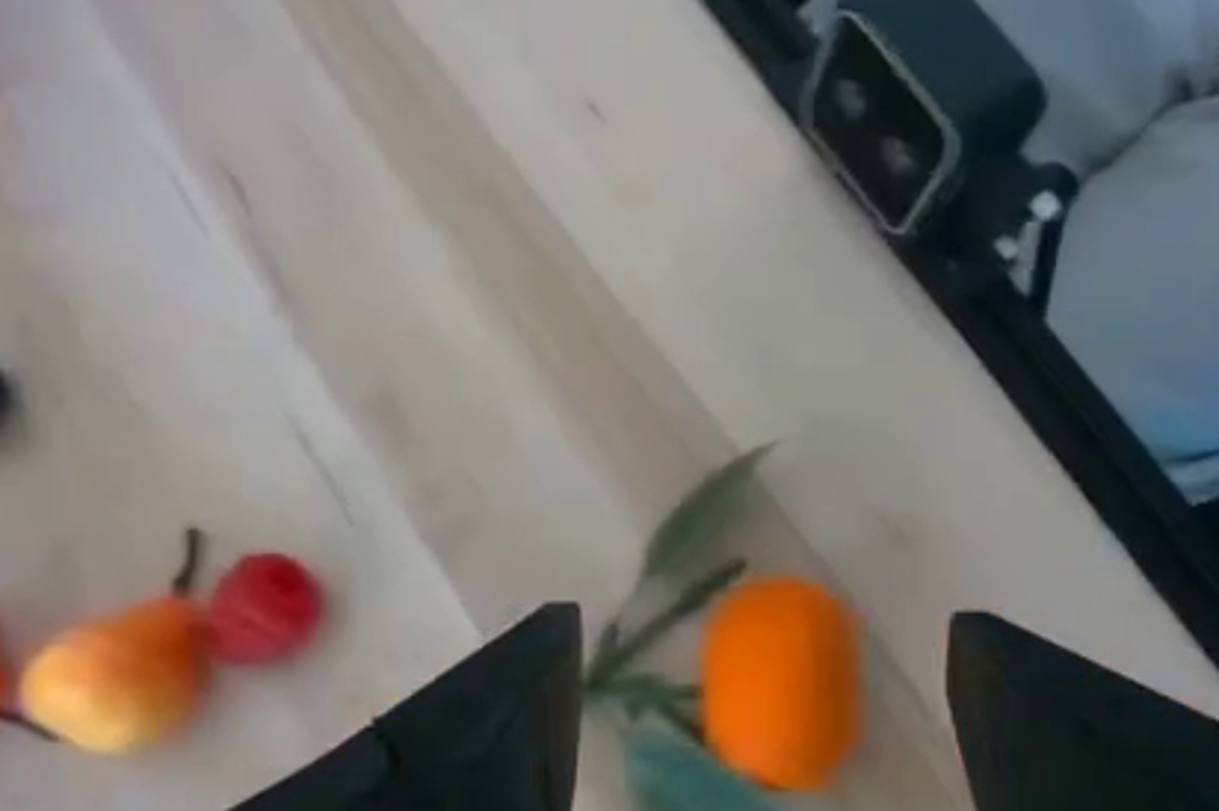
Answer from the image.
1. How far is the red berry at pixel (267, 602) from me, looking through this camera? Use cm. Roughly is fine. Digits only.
21
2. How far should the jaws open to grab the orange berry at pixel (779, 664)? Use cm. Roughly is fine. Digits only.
3
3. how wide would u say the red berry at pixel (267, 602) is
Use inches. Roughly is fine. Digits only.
1
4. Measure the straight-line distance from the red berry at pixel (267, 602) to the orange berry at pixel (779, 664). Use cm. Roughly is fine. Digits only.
11
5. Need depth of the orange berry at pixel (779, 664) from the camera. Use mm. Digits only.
191
